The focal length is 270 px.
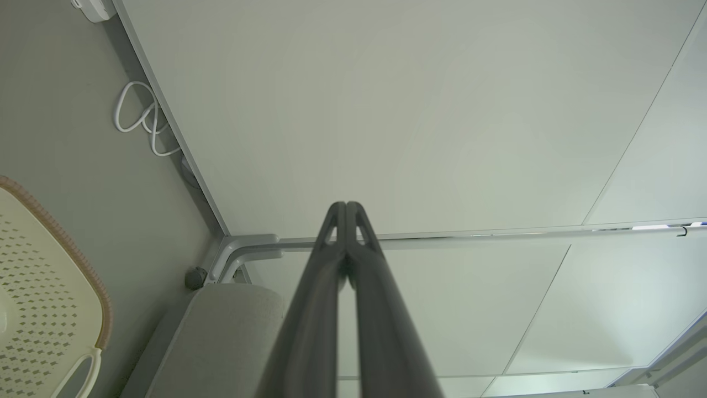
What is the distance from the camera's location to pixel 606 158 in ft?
2.370

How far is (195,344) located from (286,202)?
42.1 cm

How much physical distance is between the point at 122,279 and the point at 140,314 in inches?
4.04

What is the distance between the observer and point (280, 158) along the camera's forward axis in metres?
0.736

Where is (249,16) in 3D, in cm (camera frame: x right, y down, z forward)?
(-21.3, -35.4, 53.4)

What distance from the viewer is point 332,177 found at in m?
0.772

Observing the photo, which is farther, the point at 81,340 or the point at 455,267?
the point at 455,267

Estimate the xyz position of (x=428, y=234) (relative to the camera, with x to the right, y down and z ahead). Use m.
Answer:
(0.248, 0.146, 0.909)

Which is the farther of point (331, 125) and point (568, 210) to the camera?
point (568, 210)

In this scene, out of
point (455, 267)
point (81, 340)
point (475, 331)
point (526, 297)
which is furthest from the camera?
point (475, 331)

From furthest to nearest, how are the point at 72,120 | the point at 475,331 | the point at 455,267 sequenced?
the point at 475,331, the point at 455,267, the point at 72,120

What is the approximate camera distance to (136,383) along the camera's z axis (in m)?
0.499

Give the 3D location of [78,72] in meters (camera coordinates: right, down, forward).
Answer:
(-0.543, -0.233, 0.496)

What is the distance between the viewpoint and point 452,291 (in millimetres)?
1079

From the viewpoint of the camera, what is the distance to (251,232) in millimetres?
913

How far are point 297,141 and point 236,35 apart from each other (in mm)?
266

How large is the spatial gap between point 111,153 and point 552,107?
40.17 inches

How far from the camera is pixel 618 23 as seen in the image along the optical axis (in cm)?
53.0

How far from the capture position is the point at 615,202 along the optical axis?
0.803 metres

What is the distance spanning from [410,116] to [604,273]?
3.212 ft

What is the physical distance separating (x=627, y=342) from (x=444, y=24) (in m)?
1.816

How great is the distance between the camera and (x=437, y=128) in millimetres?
681

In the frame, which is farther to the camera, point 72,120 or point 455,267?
point 455,267
